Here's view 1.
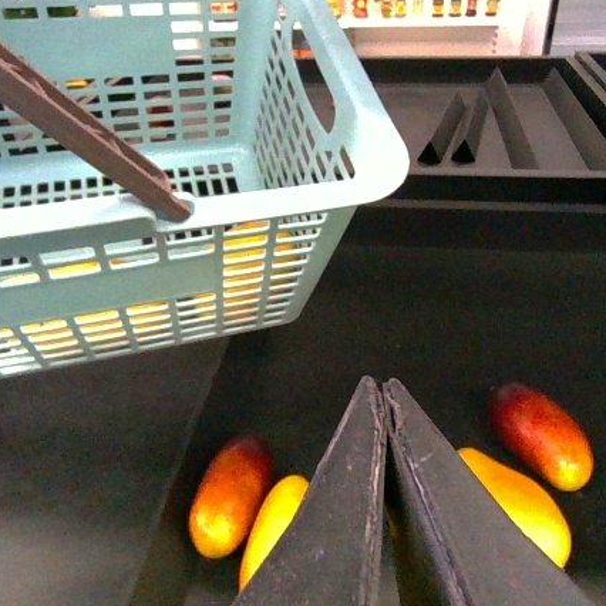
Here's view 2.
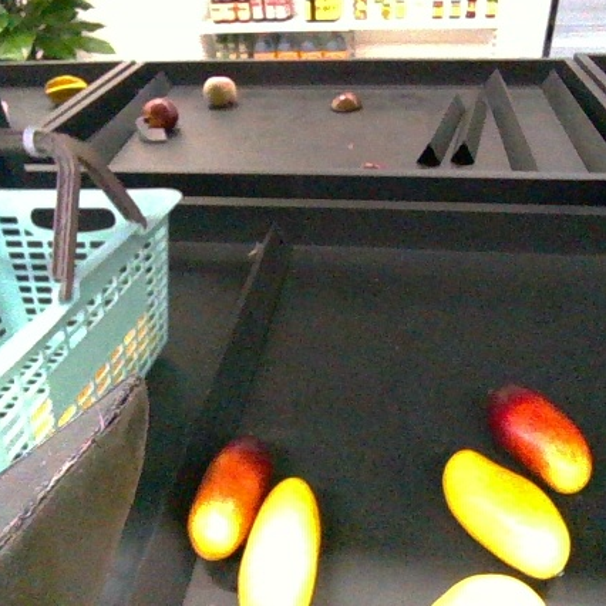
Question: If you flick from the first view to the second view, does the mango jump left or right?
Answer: Right.

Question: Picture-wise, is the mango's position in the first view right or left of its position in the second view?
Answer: Left.

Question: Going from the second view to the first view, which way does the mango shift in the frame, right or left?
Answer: Left.

